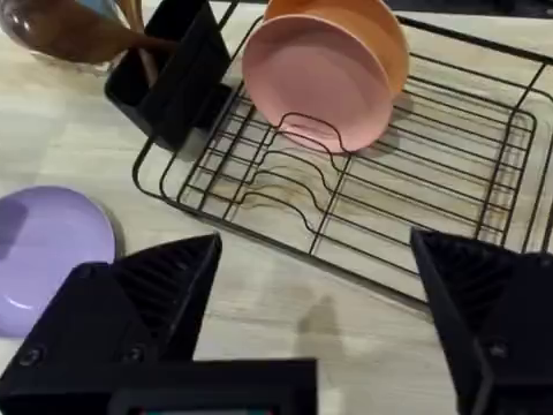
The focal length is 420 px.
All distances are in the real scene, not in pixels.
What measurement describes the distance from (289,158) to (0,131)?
1.311 ft

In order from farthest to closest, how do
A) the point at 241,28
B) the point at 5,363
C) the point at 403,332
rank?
the point at 241,28
the point at 5,363
the point at 403,332

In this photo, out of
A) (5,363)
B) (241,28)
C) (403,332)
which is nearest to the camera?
(403,332)

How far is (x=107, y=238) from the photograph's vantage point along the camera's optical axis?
1.674 ft

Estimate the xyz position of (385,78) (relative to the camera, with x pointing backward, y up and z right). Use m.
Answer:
(-0.418, 0.130, 0.110)

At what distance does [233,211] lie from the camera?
0.516 metres

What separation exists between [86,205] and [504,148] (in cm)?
50.7

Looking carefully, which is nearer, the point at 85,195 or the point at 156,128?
the point at 156,128

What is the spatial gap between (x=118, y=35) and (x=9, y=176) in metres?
0.288

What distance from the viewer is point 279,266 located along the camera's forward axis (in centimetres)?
48.6

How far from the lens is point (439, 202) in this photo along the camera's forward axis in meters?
0.485

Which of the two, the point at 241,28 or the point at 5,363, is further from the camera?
the point at 241,28

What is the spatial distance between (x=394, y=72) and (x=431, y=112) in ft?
0.393

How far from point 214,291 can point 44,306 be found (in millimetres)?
198

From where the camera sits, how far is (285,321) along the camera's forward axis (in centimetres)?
46.4

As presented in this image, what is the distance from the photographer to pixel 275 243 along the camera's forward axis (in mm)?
448

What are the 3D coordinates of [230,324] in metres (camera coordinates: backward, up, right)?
(-0.471, -0.129, -0.049)

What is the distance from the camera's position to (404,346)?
1.435 feet

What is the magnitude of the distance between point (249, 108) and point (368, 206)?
20.6cm

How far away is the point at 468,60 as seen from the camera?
1.792ft

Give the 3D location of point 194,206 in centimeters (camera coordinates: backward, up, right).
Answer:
(-52.5, 0.1, -10.0)

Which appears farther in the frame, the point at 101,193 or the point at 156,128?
the point at 101,193

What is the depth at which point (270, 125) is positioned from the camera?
21.44 inches
